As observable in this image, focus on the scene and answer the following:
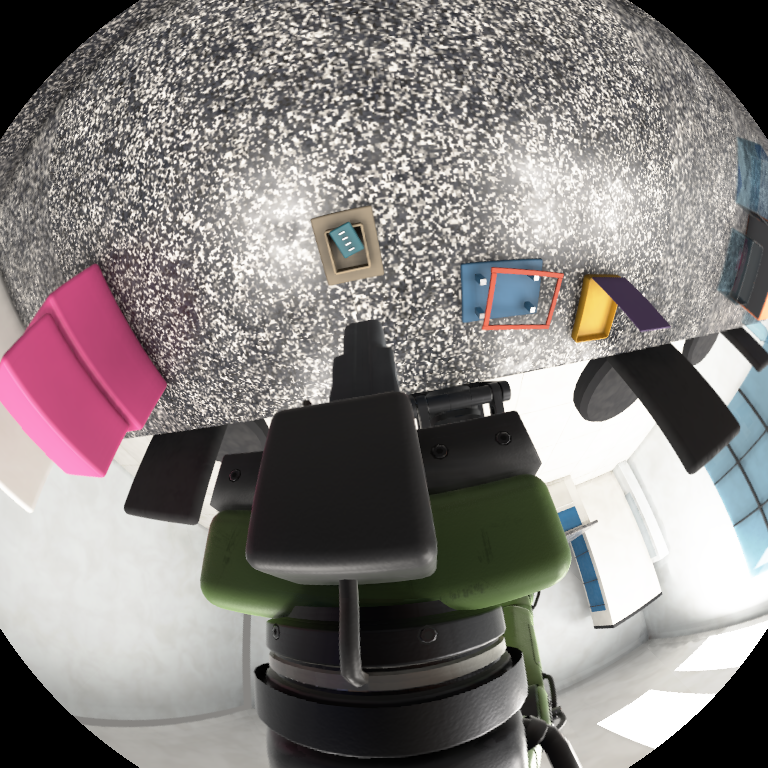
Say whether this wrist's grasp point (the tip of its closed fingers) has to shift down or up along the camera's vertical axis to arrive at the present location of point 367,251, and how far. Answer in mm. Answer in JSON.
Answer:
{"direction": "up", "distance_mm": 143}

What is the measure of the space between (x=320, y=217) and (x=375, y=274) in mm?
109

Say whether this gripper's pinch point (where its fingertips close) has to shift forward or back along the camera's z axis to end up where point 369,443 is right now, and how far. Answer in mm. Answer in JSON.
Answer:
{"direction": "back", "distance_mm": 108}

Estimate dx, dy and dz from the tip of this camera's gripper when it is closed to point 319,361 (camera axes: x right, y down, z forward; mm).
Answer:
(-100, -14, 301)

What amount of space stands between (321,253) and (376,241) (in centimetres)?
7.4

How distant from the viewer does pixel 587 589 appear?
2294 mm

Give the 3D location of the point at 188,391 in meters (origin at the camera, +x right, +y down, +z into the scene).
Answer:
(-0.409, 0.016, 0.474)

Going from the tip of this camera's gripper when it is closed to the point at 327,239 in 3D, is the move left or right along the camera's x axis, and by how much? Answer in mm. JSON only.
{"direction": "left", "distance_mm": 60}

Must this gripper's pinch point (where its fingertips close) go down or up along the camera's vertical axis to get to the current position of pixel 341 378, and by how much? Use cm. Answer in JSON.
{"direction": "down", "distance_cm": 2.2}

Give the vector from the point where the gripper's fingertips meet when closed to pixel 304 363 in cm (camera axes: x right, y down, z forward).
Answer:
(-12.7, -1.1, 30.1)

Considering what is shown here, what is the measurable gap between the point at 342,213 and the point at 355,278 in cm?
9.3

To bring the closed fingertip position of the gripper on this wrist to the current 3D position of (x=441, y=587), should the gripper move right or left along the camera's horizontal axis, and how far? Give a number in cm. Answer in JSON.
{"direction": "right", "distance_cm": 2.1}

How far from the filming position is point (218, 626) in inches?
98.10

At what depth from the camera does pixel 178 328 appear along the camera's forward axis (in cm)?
37.8

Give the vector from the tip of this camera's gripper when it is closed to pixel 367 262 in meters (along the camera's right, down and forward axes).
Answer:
(-0.012, -0.139, 0.187)

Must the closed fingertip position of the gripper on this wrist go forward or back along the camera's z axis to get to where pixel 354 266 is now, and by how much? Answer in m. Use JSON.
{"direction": "forward", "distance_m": 0.185}

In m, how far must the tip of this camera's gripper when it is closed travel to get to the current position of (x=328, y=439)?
0.112

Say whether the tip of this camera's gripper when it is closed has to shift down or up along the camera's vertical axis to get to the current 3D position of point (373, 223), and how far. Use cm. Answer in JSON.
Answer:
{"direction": "up", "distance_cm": 17.9}

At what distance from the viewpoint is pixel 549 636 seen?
2261 millimetres

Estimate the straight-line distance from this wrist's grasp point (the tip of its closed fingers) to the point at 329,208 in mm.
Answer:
250
